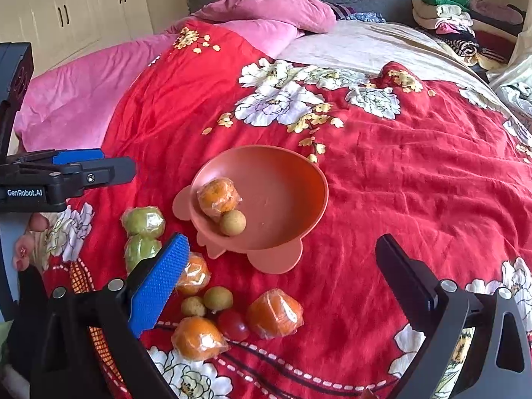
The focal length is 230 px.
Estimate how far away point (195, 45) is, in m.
0.426
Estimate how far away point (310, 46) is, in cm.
75.7
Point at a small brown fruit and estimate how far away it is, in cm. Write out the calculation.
Pixel: (232, 222)
Edges: (219, 229), (245, 217)
Size in pixels = √((245 - 219)² + (229 - 217)²) = 29 px
True size ≈ 2.9 cm
Depth = focal length × true size / size in pixels = 230 × 2.9 / 29 = 23.0 cm
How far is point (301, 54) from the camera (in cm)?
68.3
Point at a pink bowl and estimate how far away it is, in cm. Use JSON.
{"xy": [292, 186], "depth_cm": 25.9}
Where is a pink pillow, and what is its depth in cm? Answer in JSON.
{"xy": [273, 6], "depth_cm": 74.4}
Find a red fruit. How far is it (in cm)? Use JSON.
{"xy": [232, 325], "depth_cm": 15.4}
